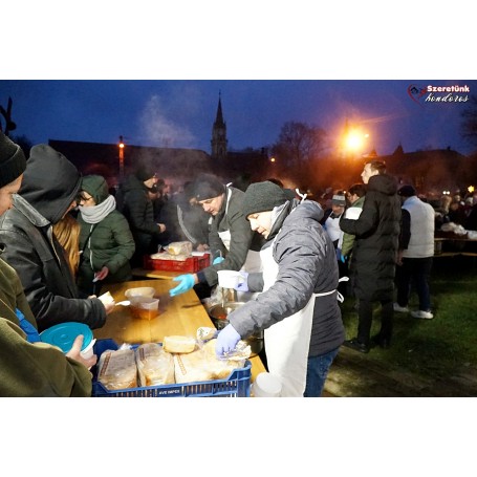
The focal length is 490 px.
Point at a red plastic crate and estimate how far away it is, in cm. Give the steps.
Location: (177, 263)
Endpoints: (144, 264), (210, 262)
Span in the image = √((210 − 144)² + (264 − 262)²) = 66 px
Real span ≈ 50.6 cm
Depth = focal length × real span / span in the image = 490 × 50.6 / 66 = 375.7 cm
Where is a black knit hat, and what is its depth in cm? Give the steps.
Location: (263, 197)
Endpoints: (242, 204), (284, 191)
Span in the image = √((284 − 242)² + (204 − 191)²) = 44 px
Real span ≈ 19.4 cm
Depth = focal length × real span / span in the image = 490 × 19.4 / 44 = 216.0 cm
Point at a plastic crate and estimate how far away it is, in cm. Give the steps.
Location: (178, 390)
Endpoints: (94, 377), (250, 388)
Span in the image = √((250 − 94)² + (388 − 377)²) = 156 px
Real span ≈ 59.4 cm
Depth = focal length × real span / span in the image = 490 × 59.4 / 156 = 186.6 cm
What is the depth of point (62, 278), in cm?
215.9
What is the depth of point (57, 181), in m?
2.08
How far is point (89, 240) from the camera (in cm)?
308.8
